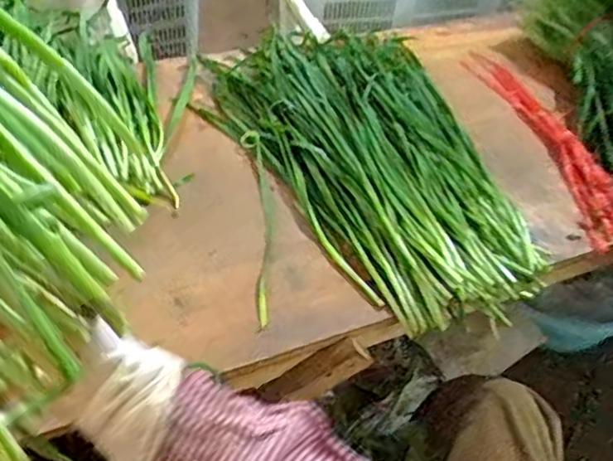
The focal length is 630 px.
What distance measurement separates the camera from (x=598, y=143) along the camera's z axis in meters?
0.631

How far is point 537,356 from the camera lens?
0.927 meters

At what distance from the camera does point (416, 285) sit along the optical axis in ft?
1.673

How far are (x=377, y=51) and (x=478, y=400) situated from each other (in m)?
0.439

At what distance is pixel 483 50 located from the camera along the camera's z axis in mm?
770

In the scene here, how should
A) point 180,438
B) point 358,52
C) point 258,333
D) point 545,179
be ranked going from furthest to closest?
point 358,52 > point 545,179 > point 258,333 > point 180,438

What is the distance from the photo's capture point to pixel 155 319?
503 millimetres

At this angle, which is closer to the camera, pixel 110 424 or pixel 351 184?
pixel 110 424

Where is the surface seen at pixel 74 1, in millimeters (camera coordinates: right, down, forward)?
(-441, -436, 1191)

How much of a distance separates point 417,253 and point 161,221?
230mm

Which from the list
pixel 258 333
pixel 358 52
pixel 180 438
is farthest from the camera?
pixel 358 52

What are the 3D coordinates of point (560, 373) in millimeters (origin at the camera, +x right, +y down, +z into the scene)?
(381, 214, 937)

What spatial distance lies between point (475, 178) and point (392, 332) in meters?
0.167

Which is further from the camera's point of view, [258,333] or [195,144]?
[195,144]

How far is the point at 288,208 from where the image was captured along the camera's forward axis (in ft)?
1.962

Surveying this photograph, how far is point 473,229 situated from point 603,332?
453 mm

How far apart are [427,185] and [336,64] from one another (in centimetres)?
23.6

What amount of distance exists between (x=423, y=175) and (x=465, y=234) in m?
0.080

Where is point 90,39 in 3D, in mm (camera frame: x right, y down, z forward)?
(-230, -204, 666)

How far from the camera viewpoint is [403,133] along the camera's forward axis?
62.7 cm

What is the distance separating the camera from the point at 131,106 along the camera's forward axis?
25.88 inches

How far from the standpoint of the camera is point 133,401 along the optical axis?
13.28 inches
